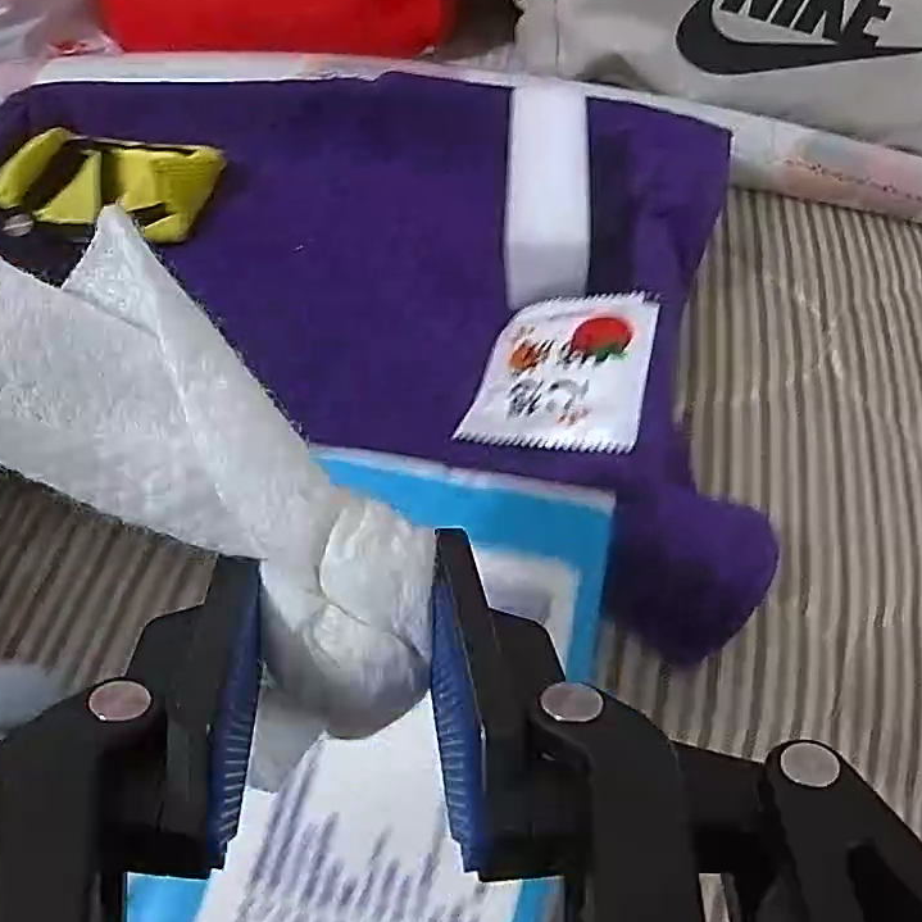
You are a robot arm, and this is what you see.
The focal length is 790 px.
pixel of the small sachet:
(562, 376)
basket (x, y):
can't see any basket
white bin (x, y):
white bin not visible
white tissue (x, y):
(149, 403)
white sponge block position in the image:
(548, 195)
